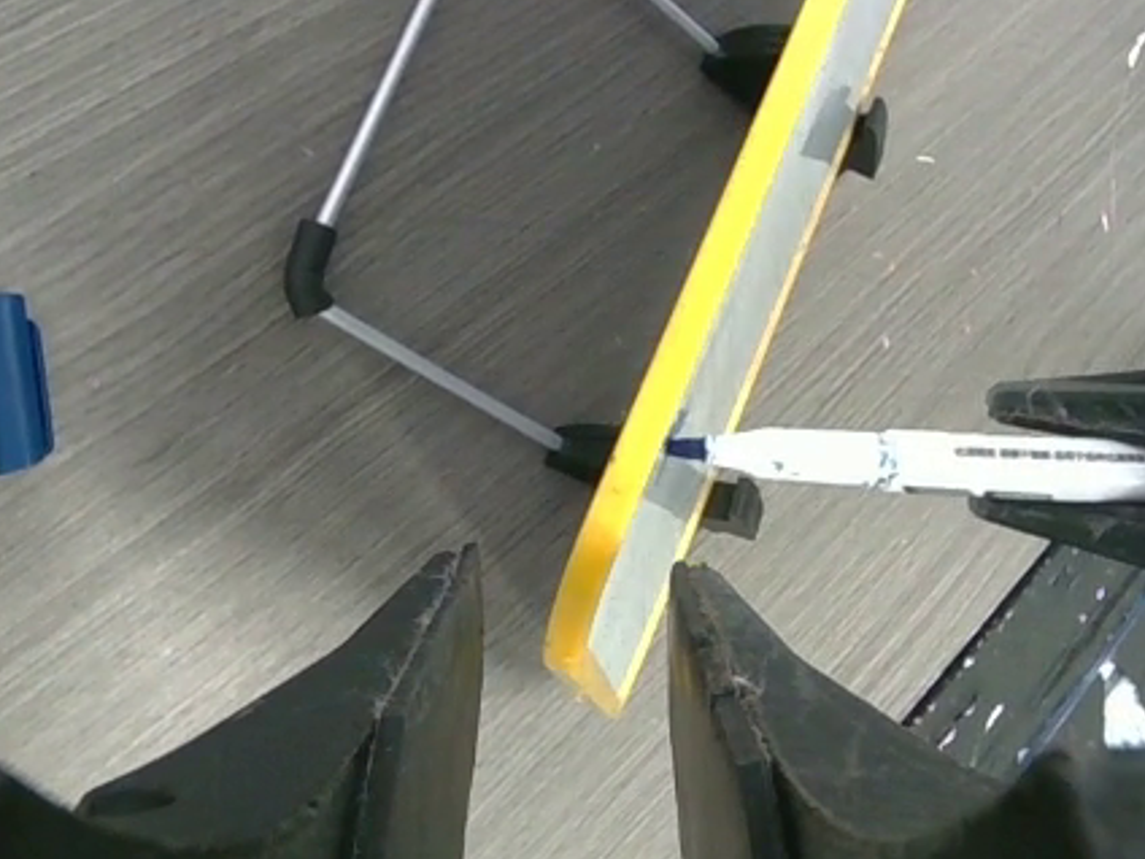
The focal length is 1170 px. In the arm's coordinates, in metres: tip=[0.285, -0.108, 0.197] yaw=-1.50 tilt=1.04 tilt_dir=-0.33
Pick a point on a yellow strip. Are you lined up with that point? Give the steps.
Yellow strip: pixel (641, 447)
Where the gripper would land if lowered straight down: (192, 534)
Gap right in the picture: about 0.015 m
Gap up in the picture: about 0.017 m
Picture right, in the arm's axes = (cos(yaw), sin(yaw)) = (cos(-1.50), sin(-1.50)) = (0.071, -0.997)
Picture up, in the arm's axes = (-sin(yaw), cos(yaw)) = (0.997, 0.071)
Move = gap right * picture right + gap up * picture up = 0.015 * (0.071, -0.997) + 0.017 * (0.997, 0.071) = (0.018, -0.014) m
Target = tip + move = (0.285, -0.108) + (0.018, -0.014) = (0.303, -0.122) m
Length of the move = sqrt(0.018^2 + (-0.014)^2) = 0.023 m
Lined up (within 0.02 m)? 0.023 >= 0.02, so no
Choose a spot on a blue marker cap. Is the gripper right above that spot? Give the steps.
Blue marker cap: pixel (12, 357)
Where the gripper would land if lowered straight down: (192, 534)
Gap right in the picture: about -0.044 m
Gap up in the picture: about 0.042 m
Picture right, in the arm's axes = (cos(yaw), sin(yaw)) = (cos(-1.50), sin(-1.50)) = (0.071, -0.997)
Picture up, in the arm's axes = (-sin(yaw), cos(yaw)) = (0.997, 0.071)
Move = gap right * picture right + gap up * picture up = -0.044 * (0.071, -0.997) + 0.042 * (0.997, 0.071) = (0.039, 0.047) m
Target = tip + move = (0.285, -0.108) + (0.039, 0.047) = (0.324, -0.061) m
Length of the move = sqrt(0.039^2 + 0.047^2) = 0.061 m
Lined up (within 0.02 m)? 0.061 >= 0.02, so no
